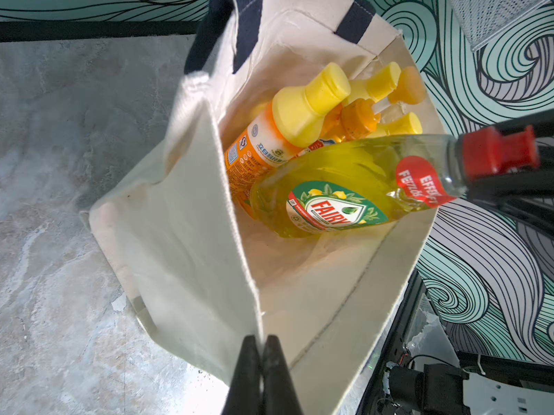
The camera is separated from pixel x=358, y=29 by 25.1 centimeters.
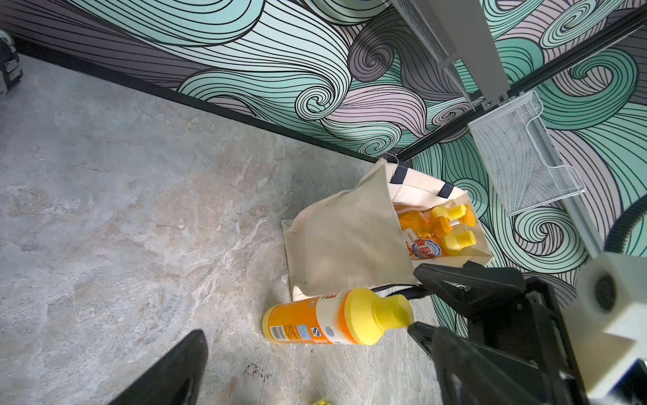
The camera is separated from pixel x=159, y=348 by 27.6 centimeters.
